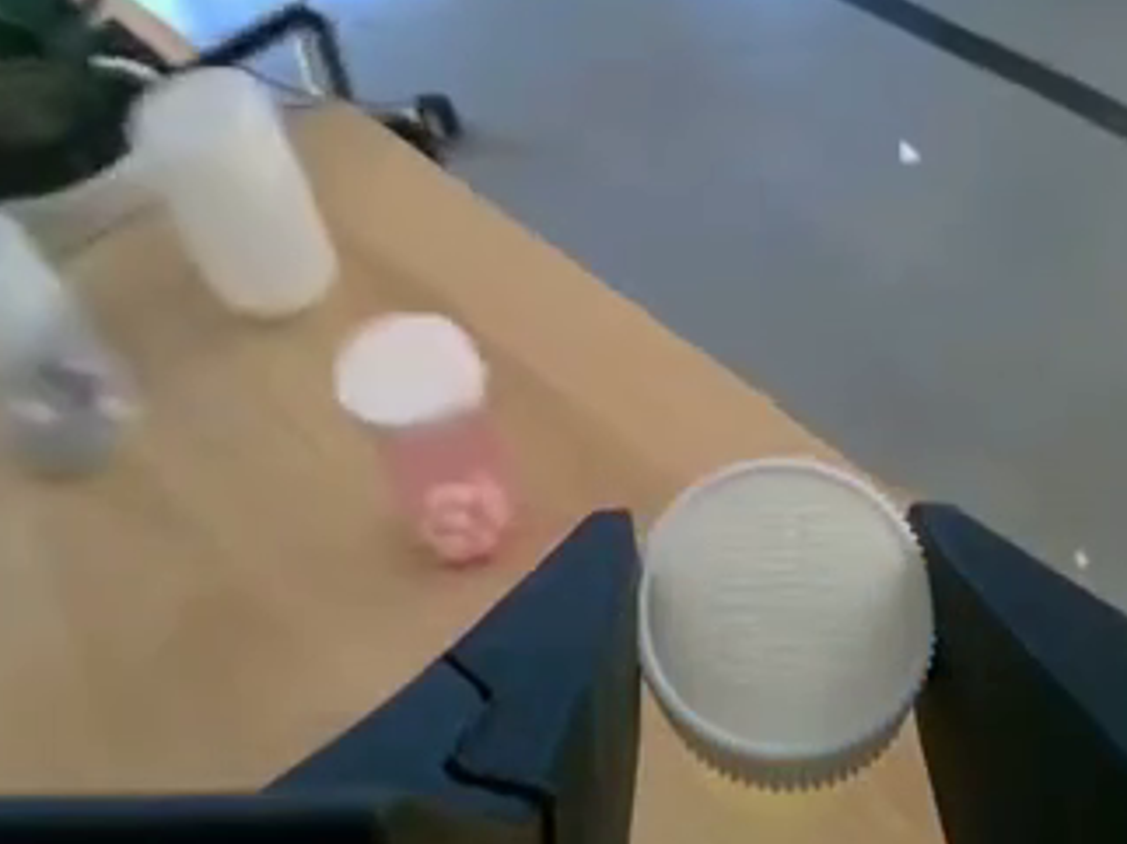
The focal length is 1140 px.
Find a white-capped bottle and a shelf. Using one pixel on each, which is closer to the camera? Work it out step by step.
White-capped bottle: pixel (785, 618), depth ~ 9.3 cm
Shelf: pixel (54, 646), depth ~ 25.0 cm
Comparison: 9.3 < 25.0
Answer: white-capped bottle
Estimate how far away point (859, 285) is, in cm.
163.5
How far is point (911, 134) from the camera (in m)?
1.827
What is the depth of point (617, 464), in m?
0.278
